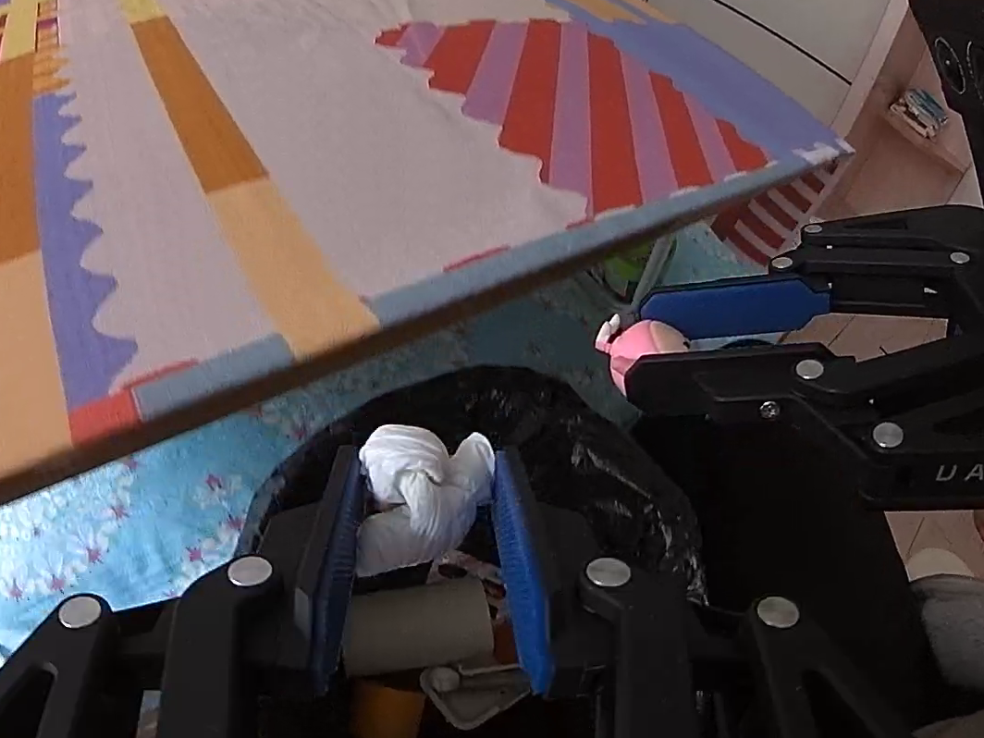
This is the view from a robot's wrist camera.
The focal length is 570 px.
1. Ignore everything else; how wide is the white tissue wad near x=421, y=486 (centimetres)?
roughly 2.2 cm
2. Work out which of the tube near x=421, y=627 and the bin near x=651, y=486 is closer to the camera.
the bin
